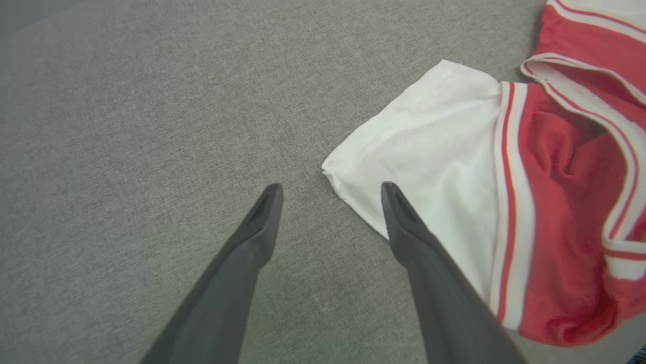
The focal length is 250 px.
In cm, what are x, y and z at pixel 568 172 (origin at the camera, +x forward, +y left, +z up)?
(14.6, -15.2, 0.1)

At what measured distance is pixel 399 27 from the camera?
7.19 inches

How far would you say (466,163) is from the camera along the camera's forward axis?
0.150m

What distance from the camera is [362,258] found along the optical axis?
14.0 cm

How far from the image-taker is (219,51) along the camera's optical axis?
172 millimetres

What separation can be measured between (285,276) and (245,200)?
0.049m

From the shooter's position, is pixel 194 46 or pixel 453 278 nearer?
pixel 453 278

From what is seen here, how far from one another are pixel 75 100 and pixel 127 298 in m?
0.136

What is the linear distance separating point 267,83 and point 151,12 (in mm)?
118

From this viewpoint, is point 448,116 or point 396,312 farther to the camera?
point 448,116

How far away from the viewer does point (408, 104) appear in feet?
0.521

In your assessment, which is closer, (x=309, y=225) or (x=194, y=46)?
(x=309, y=225)

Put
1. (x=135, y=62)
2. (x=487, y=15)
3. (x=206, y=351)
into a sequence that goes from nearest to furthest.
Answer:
(x=206, y=351) < (x=135, y=62) < (x=487, y=15)

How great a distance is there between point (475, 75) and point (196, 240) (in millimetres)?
207

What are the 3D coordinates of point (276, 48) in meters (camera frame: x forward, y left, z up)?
(0.174, 0.032, 0.089)

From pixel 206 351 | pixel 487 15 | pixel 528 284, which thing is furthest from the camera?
pixel 487 15

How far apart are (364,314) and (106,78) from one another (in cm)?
22.7

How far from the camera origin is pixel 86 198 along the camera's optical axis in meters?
0.141

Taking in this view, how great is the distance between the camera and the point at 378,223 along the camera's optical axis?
0.466ft

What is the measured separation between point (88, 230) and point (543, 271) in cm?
25.6

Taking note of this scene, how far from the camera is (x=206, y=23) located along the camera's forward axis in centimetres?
18.1

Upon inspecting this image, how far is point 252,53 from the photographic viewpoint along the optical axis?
0.172 m

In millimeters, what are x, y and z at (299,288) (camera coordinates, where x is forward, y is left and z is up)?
(135, 13, -63)
